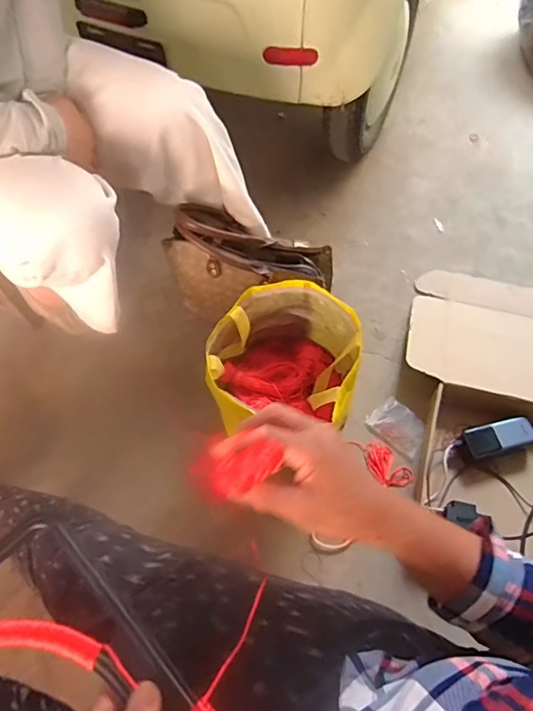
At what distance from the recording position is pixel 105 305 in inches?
32.26

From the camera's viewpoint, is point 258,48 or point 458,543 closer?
point 458,543

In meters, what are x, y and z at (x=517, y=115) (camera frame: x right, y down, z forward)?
(0.679, -0.649, 1.283)

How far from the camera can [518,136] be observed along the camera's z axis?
1.232 metres

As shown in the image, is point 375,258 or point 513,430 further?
point 375,258

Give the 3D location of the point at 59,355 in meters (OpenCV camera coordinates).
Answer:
(-0.422, -0.001, 1.007)

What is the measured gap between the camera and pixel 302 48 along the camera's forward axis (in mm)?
897

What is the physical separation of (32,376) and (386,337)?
72.6 centimetres

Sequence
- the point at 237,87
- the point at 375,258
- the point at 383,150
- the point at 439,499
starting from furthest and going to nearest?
1. the point at 383,150
2. the point at 375,258
3. the point at 237,87
4. the point at 439,499

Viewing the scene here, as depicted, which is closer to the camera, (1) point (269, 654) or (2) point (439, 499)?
(1) point (269, 654)

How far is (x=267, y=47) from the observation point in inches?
35.83

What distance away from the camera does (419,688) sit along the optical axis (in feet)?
1.085

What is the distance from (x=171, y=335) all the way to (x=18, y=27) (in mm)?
559

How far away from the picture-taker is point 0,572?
80.6cm

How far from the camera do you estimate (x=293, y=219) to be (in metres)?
1.184

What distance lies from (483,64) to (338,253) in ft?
2.851

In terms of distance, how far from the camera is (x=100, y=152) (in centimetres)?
75.1

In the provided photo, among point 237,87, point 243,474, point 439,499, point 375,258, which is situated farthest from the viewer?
point 375,258

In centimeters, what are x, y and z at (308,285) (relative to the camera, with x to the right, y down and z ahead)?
(6.9, -11.3, 77.9)

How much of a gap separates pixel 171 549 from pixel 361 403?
0.509 metres

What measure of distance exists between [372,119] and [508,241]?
43.2cm

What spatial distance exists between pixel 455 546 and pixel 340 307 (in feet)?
1.465

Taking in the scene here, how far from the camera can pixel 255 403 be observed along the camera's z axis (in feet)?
2.644
